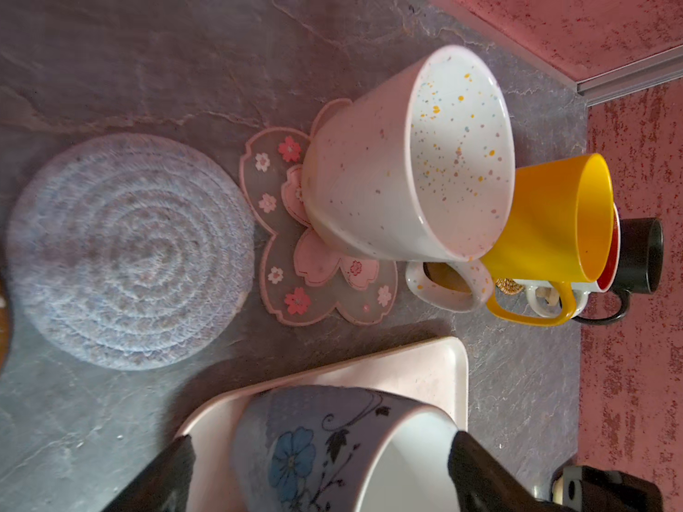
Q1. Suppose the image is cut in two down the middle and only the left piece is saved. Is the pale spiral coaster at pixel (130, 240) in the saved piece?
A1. yes

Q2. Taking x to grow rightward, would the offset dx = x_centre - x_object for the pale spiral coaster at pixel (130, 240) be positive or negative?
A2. positive

